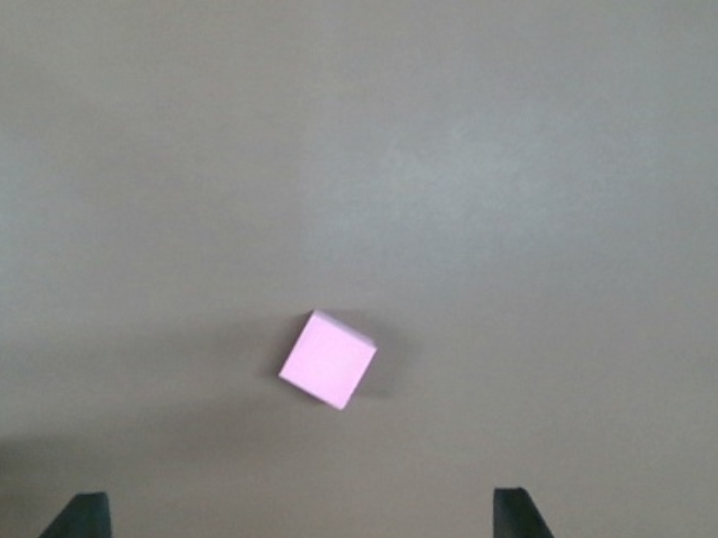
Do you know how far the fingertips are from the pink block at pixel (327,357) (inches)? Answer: About 15.4 inches
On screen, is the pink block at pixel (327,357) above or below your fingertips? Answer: Above
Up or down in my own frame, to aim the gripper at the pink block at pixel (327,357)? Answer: Down
